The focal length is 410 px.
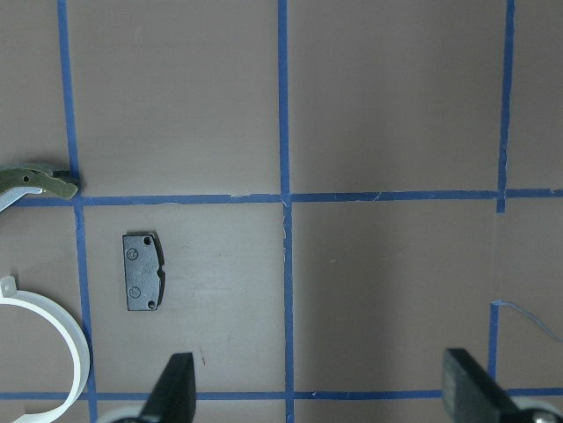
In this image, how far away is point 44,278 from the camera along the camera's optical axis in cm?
48.0

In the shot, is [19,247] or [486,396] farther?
[19,247]

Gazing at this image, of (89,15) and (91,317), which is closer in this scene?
(89,15)

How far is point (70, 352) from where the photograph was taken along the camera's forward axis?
49.0 cm

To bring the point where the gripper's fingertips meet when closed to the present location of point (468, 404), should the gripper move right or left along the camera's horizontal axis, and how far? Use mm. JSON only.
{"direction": "right", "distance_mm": 44}

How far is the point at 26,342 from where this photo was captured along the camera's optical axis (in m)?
0.490

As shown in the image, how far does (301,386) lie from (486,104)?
0.387m

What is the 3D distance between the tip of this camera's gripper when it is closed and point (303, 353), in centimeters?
34.4

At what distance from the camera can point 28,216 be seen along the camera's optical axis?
1.545ft

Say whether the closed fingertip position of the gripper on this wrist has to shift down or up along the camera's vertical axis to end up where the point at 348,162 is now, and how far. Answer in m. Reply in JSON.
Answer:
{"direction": "up", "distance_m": 0.114}

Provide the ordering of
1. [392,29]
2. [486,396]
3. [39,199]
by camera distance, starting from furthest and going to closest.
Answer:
[39,199] > [392,29] > [486,396]

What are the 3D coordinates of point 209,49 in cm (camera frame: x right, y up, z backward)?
(-8.1, 17.8, -44.5)

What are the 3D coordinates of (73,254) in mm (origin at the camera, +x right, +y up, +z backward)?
(-245, -48, -476)

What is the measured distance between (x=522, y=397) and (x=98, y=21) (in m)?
0.653

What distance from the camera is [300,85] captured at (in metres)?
0.448

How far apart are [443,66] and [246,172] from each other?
244 mm

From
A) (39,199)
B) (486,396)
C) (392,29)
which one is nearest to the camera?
(486,396)

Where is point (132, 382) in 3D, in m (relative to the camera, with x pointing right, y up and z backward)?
(-0.184, -0.206, -0.495)

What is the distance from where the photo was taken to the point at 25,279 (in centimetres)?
48.0

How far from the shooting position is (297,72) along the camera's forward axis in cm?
44.6

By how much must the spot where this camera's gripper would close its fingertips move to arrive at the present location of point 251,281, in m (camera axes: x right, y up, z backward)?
(-0.051, -0.022, -0.316)

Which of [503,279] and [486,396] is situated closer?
[486,396]

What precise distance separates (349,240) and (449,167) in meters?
0.138

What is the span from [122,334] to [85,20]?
358 mm

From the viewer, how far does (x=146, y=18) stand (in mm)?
441

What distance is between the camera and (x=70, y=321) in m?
0.478

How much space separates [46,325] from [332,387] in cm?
35.0
